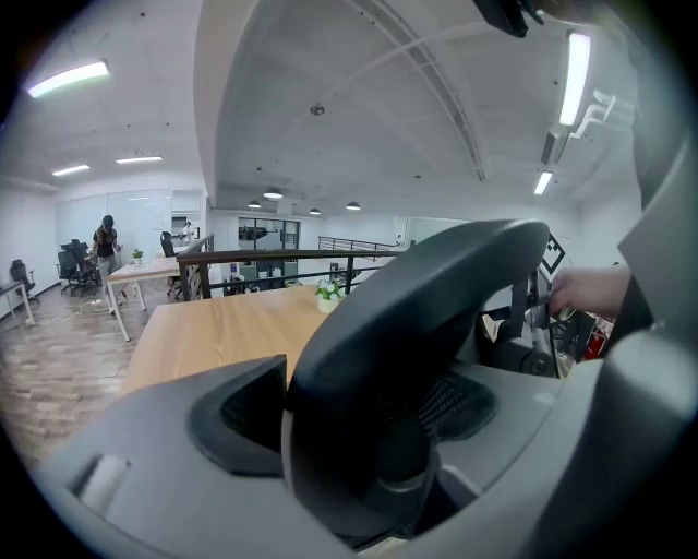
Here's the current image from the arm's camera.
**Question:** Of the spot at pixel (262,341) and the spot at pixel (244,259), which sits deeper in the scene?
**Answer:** It would be the spot at pixel (244,259).

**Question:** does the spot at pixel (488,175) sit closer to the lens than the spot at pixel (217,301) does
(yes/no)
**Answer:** No.

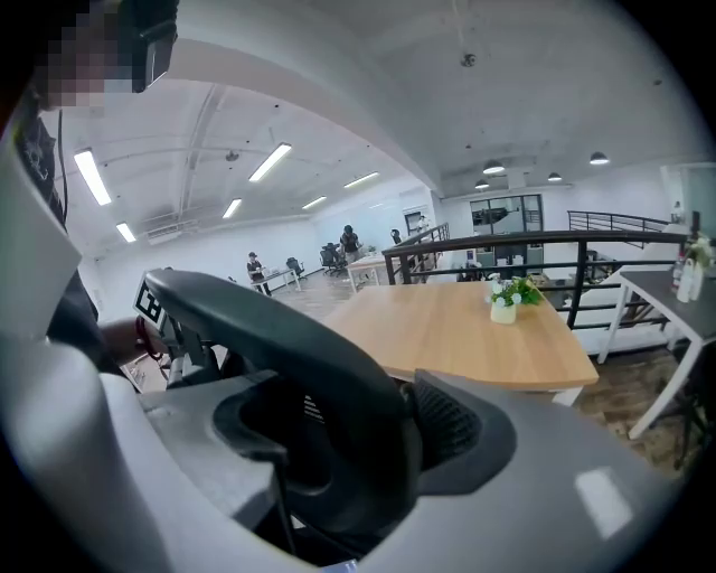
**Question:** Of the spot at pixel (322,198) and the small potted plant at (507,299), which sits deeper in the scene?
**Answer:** It would be the spot at pixel (322,198).

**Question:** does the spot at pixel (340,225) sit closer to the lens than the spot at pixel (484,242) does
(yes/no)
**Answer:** No.

